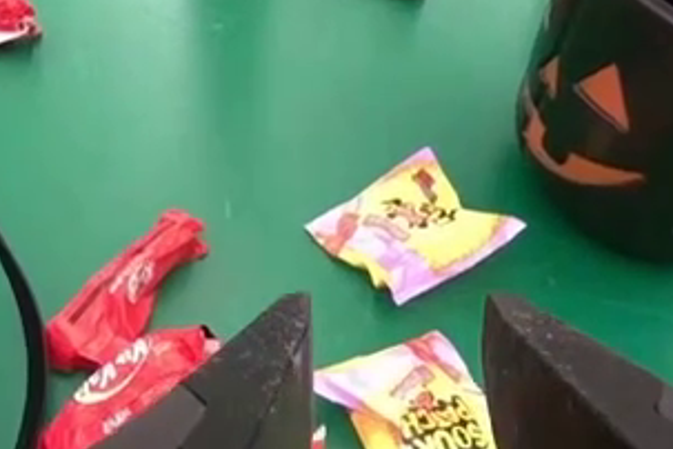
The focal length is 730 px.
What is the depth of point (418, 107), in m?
0.42
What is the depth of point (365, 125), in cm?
40.7
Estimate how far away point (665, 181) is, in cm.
31.6
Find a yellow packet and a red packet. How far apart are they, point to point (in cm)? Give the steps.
Yellow packet: at (407, 390), depth ≈ 28.0 cm
Red packet: at (101, 321), depth ≈ 28.2 cm
Offset in the image plane ≈ 12.2 cm
Depth offset = 28.2 - 28.0 = 0.2 cm
Straight-line distance = √(offset in the image plane² + depth offset²) = √(12.2² + 0.2²) = 12.2 cm
